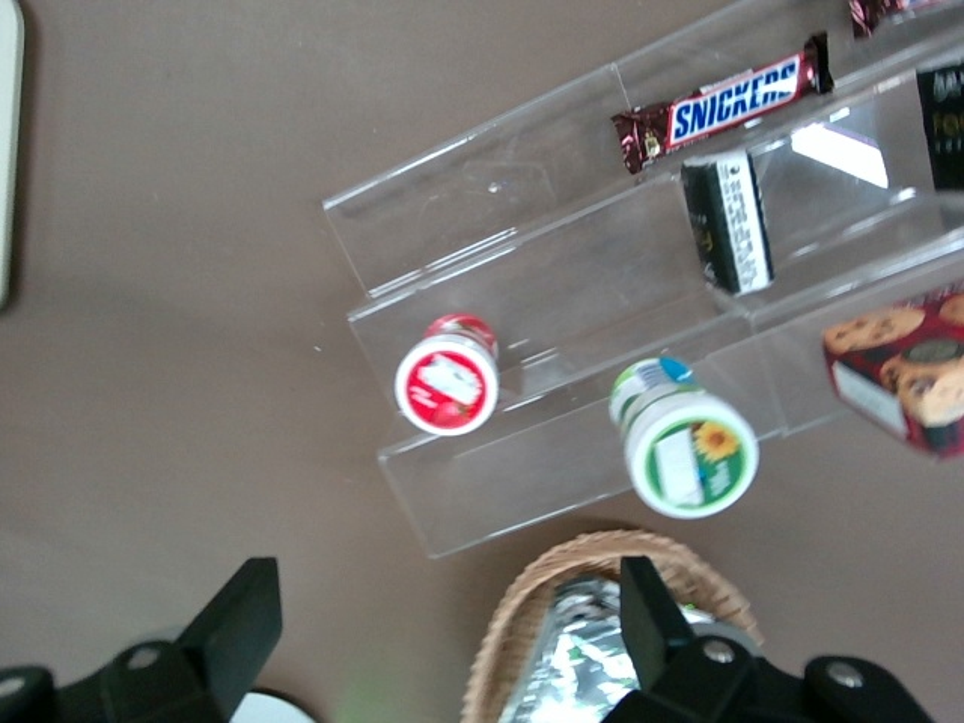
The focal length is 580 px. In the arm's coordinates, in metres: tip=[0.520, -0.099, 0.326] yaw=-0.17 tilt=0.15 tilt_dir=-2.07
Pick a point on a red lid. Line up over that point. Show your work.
Red lid: pixel (446, 383)
Where the gripper would land: (486, 381)
Gap right in the picture ≈ -0.021 m
Gap up in the picture ≈ -0.001 m
Picture right, in the arm's axes = (cos(yaw), sin(yaw)) = (cos(-0.17), sin(-0.17)) = (0.986, -0.169)
Picture up, in the arm's axes = (-sin(yaw), cos(yaw)) = (0.169, 0.986)
Move = gap right × picture right + gap up × picture up = -0.021 × (0.986, -0.169) + (-0.001) × (0.169, 0.986) = (-0.021, 0.003) m
Goal = tip + move = (0.520, -0.099) + (-0.021, 0.003) = (0.499, -0.096) m
Distance to move = √((-0.021)² + 0.003²) = 0.021 m
Lined up before the move (within 0.02 m)? 0.021 ≥ 0.02, so no
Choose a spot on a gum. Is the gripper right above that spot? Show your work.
Gum: pixel (690, 446)
Where the gripper would land: (486, 381)
Gap right in the picture ≈ 0.091 m
Gap up in the picture ≈ -0.012 m
Picture right, in the arm's axes = (cos(yaw), sin(yaw)) = (cos(-0.17), sin(-0.17)) = (0.986, -0.169)
Picture up, in the arm's axes = (-sin(yaw), cos(yaw)) = (0.169, 0.986)
Move = gap right × picture right + gap up × picture up = 0.091 × (0.986, -0.169) + (-0.012) × (0.169, 0.986) = (0.088, -0.027) m
Goal = tip + move = (0.520, -0.099) + (0.088, -0.027) = (0.608, -0.126) m
Distance to move = √(0.088² + (-0.027)²) = 0.092 m
Lined up (within 0.02 m)? 0.092 ≥ 0.02, so no
